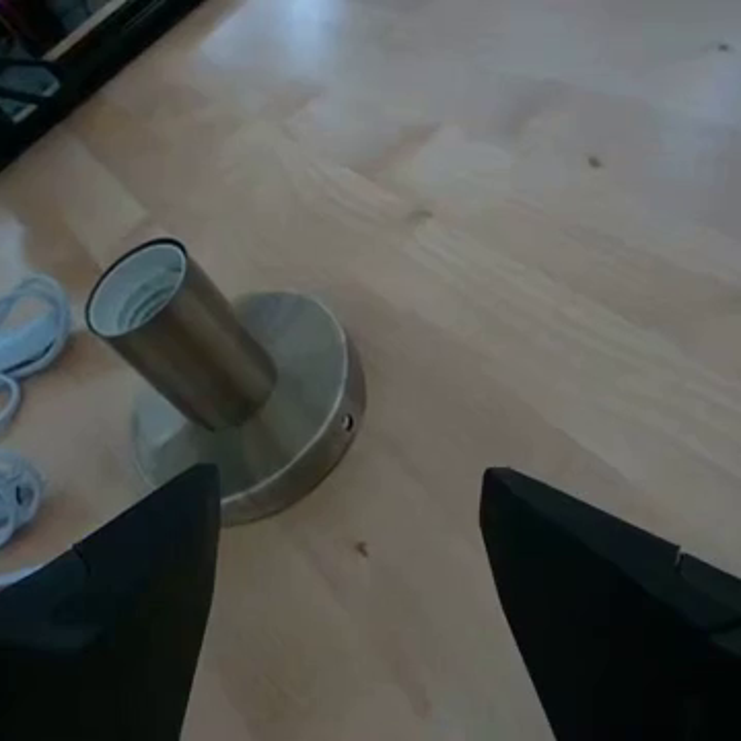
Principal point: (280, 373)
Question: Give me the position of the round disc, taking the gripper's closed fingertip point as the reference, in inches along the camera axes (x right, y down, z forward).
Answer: (-0.6, 0.3, 4.8)

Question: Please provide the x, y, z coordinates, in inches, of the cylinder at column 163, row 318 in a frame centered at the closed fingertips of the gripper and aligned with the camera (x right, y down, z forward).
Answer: (-1.9, -1.4, 3.7)

